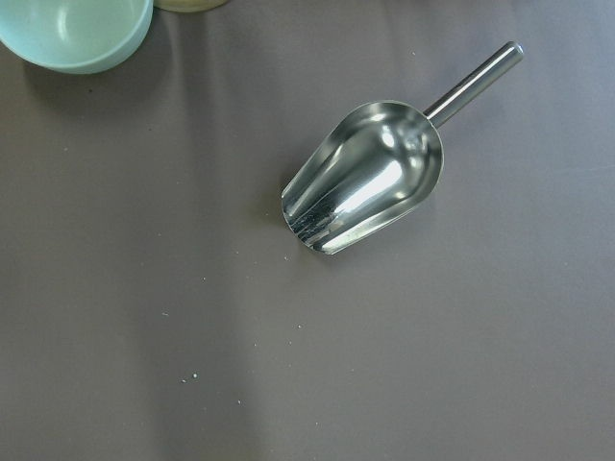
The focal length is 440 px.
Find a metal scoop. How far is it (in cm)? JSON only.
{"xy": [375, 168], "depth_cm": 38.3}
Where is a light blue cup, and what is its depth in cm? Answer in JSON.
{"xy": [64, 36], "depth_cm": 39.8}
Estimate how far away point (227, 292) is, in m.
0.401
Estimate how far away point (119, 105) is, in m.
0.407
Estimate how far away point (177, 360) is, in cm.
39.7
